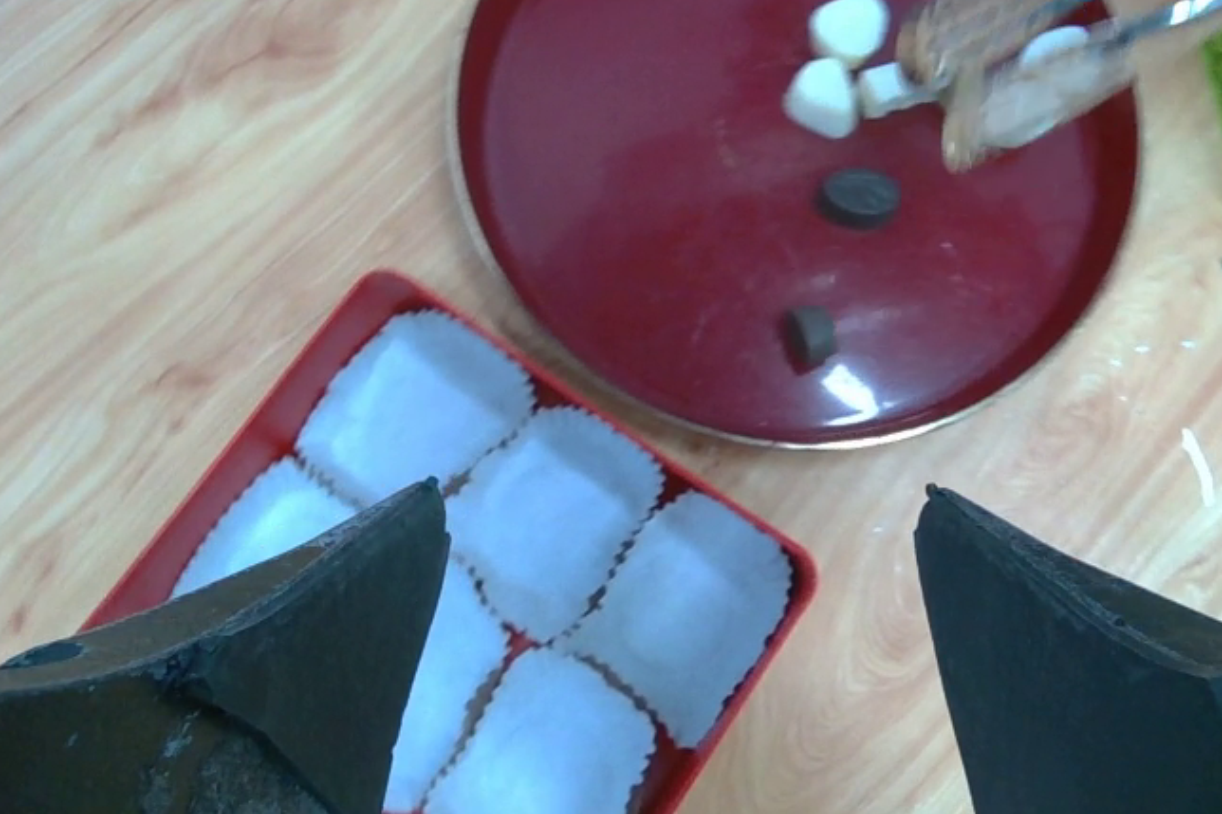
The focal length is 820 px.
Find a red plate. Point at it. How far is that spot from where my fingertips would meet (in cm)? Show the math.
Where the fingertips would meet: pixel (680, 500), depth ≈ 14.9 cm
Red plate: pixel (642, 169), depth ≈ 36.9 cm
Ahead = object depth − fingertip depth = 36.9 − 14.9 = 22.0 cm
Right of the fingertips ≈ -1.9 cm
Down from the fingertips ≈ -12.3 cm
Straight-line distance = √(ahead² + right² + down²) = √(22.0² + (-1.9)² + (-12.3)²) = 25.3 cm
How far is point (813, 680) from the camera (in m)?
0.33
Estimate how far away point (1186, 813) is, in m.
0.07
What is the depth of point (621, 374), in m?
0.35
